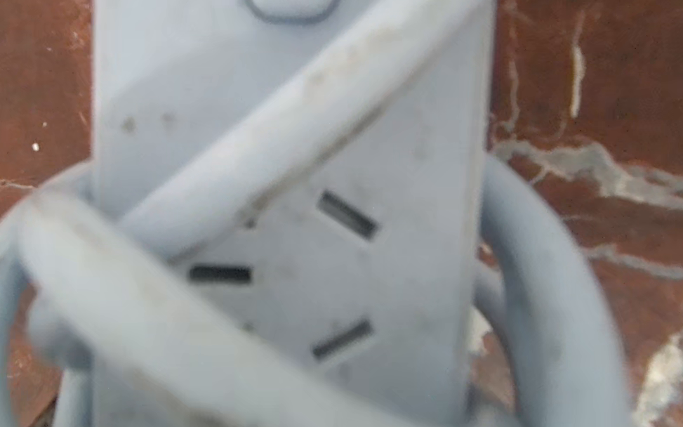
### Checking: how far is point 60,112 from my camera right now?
about 4.3 in

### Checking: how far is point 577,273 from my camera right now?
about 2.7 in

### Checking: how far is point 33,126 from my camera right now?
about 4.4 in

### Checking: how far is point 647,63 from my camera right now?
about 4.3 in

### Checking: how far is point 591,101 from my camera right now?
about 4.4 in

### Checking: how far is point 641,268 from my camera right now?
about 4.6 in

